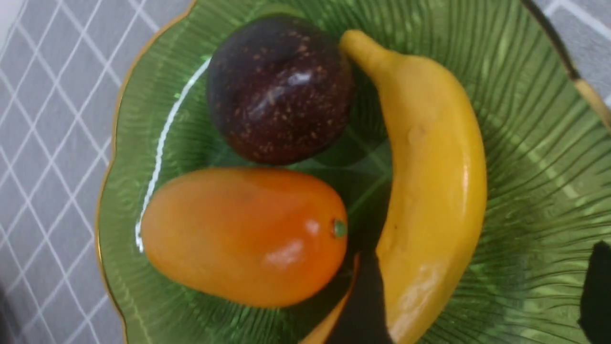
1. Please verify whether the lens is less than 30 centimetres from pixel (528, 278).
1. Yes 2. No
1. Yes
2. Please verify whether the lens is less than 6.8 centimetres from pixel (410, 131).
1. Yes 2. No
2. No
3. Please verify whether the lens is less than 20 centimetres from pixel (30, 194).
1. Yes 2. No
2. No
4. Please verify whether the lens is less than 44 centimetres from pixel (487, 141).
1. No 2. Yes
2. Yes
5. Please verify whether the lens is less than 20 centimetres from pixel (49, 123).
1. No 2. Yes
1. No
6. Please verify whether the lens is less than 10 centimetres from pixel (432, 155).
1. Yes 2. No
2. No
